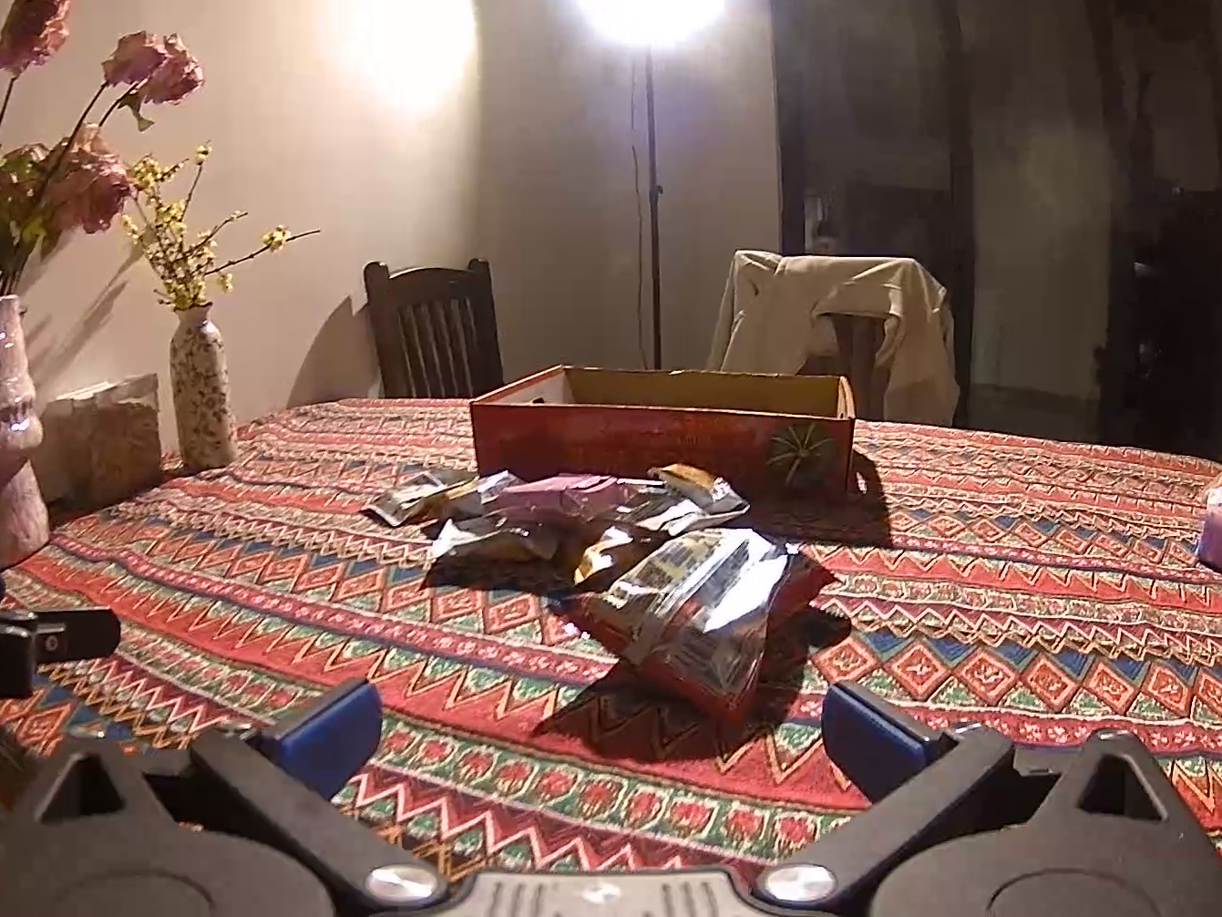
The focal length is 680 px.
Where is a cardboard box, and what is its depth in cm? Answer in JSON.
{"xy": [776, 437], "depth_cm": 50.9}
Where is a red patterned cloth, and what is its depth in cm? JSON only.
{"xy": [1020, 584], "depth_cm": 36.6}
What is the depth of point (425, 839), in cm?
21.1
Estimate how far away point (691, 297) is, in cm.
194.2
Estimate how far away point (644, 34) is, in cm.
162.0
